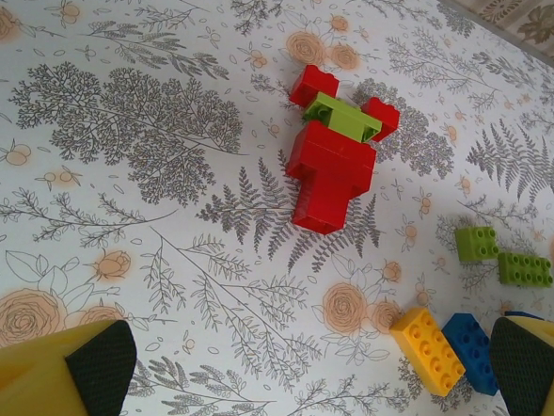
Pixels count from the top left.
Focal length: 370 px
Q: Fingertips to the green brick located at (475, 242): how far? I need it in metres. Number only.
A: 0.299
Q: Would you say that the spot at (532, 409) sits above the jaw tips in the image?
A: no
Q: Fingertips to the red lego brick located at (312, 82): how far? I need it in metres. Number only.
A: 0.250
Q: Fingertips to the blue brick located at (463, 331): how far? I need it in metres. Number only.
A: 0.273
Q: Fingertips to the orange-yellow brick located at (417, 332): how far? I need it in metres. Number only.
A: 0.234
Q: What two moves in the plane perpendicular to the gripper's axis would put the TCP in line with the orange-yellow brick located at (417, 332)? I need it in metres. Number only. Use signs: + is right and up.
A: [0.090, -0.154]
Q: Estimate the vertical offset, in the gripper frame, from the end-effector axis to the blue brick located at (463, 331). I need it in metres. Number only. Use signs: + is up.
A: -0.168
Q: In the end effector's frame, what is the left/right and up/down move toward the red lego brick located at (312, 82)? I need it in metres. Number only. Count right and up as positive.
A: [0.004, 0.028]
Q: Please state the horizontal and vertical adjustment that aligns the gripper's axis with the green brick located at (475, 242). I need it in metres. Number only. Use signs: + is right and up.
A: [0.160, -0.114]
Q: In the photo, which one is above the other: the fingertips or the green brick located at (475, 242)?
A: the green brick located at (475, 242)
